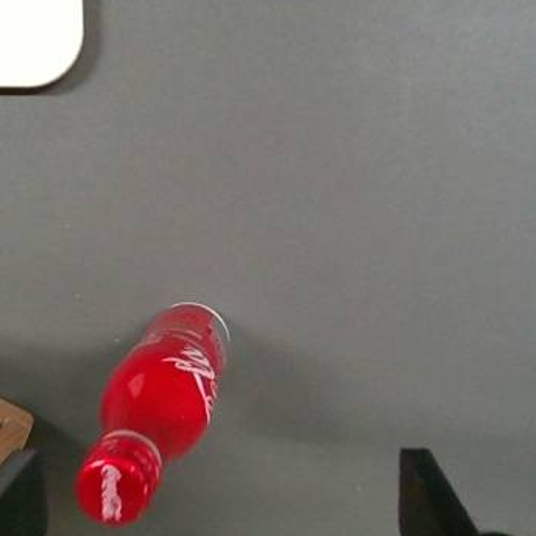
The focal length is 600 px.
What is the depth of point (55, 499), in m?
0.402
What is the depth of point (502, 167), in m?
0.365
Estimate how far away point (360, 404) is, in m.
0.389
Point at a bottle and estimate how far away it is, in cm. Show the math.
Location: (158, 402)
Opposite edges: (110, 381), (192, 444)
Size in pixels = sqrt((192 - 110)**2 + (444 - 381)**2) = 103 px
Physical size ~ 4.8 cm
Depth = focal length * physical size / size in pixels = 600 * 4.8 / 103 = 28.0 cm
